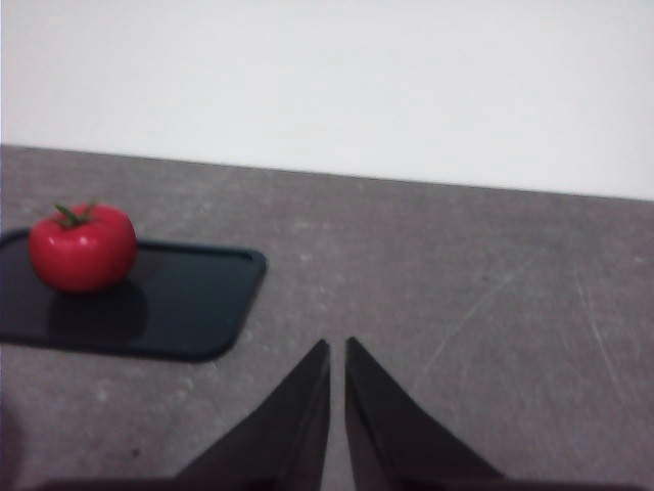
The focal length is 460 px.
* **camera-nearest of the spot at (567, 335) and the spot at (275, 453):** the spot at (275, 453)
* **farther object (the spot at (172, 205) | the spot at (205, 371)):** the spot at (172, 205)
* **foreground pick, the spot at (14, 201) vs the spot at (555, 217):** the spot at (14, 201)
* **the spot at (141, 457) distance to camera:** 26cm
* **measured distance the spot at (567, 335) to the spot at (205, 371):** 30cm
